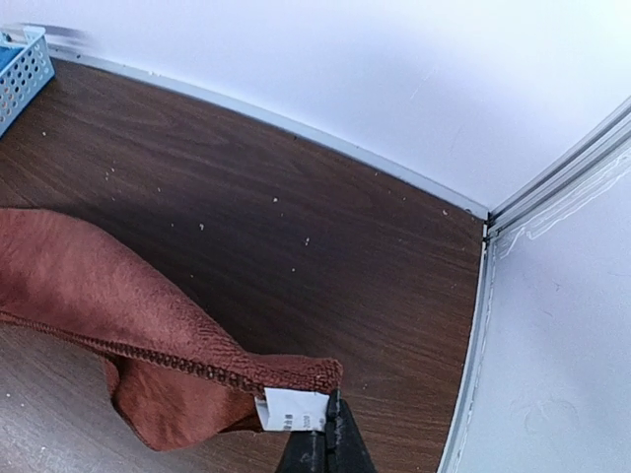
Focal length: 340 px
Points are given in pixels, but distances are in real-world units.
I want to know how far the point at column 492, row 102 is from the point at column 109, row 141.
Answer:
About 45 cm.
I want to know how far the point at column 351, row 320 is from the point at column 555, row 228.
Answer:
About 28 cm.
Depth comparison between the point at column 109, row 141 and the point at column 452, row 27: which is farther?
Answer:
The point at column 109, row 141.
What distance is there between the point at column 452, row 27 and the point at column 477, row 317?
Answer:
About 32 cm.
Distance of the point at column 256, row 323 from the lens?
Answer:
About 31 cm.
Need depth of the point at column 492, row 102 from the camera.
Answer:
About 31 cm.
